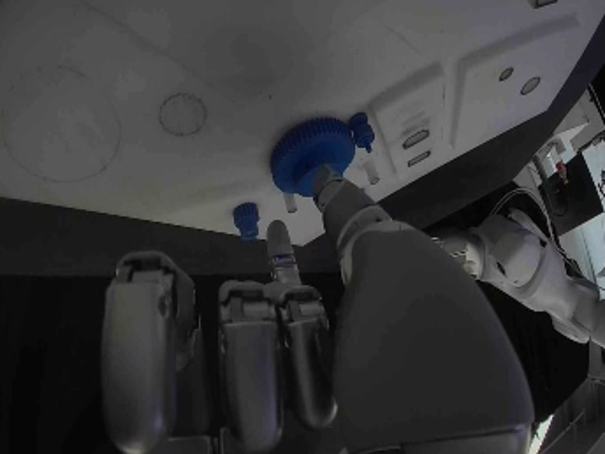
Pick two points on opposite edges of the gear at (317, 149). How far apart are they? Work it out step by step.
Physical size ≈ 5.4 cm
Edge pixels: (276, 182), (347, 127)
Size in pixels = √((347 − 276)² + (182 − 127)²) = 90 px
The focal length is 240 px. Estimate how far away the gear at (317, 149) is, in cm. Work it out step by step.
Distance = focal length × physical size ÷ size in pixels = 240 × 5.4 ÷ 90 = 14.4 cm
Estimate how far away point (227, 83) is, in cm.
7.8
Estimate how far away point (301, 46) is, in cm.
7.7
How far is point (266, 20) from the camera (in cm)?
6.2
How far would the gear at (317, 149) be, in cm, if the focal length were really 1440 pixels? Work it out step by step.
Distance = focal length × physical size ÷ size in pixels = 1440 × 5.4 ÷ 90 = 86.4 cm
